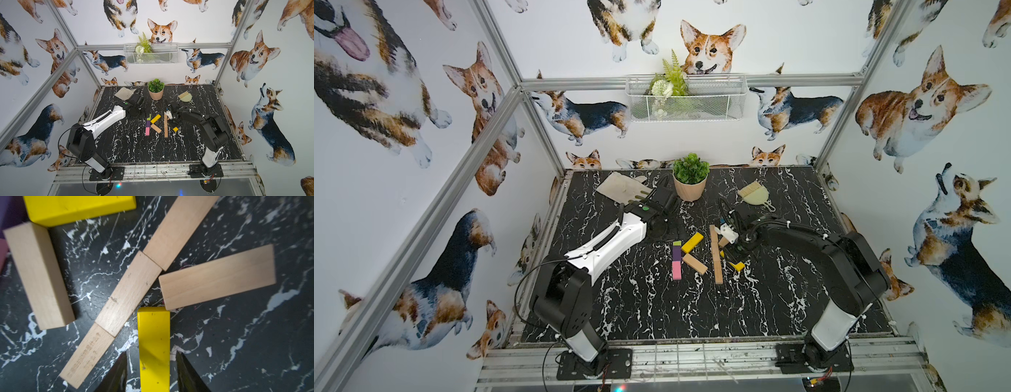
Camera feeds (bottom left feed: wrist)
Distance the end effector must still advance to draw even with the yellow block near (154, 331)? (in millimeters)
About 9 mm.

